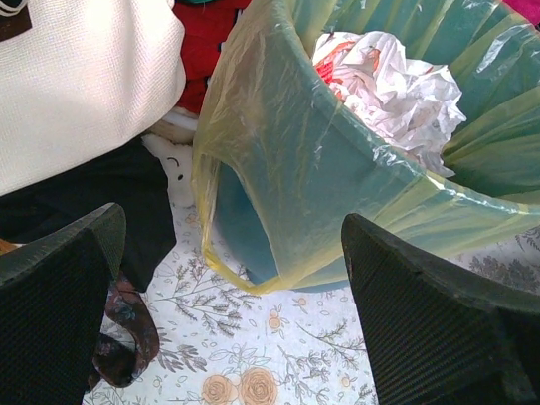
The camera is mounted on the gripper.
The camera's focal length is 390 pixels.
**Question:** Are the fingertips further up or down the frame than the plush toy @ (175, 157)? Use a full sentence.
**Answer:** The fingertips are further down in the frame.

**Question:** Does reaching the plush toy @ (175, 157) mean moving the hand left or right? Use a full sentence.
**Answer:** With the gripper as reference, the plush toy @ (175, 157) sits to the left.

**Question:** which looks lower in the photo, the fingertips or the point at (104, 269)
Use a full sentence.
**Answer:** In the photo, the point at (104, 269) appears lower than the fingertips.

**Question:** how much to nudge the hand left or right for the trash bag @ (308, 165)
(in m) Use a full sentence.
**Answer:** Lining my fingers up with the trash bag @ (308, 165) takes a sideways move of 0.041 meters to the right.

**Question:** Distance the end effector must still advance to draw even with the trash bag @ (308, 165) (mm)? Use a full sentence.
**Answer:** The approach-axis offset between the TCP and the trash bag @ (308, 165) is 60 millimeters.

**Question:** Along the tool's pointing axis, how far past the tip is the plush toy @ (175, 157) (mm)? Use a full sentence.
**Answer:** Measured along the approach axis, the fingertips are short of the plush toy @ (175, 157) by 198 millimeters.

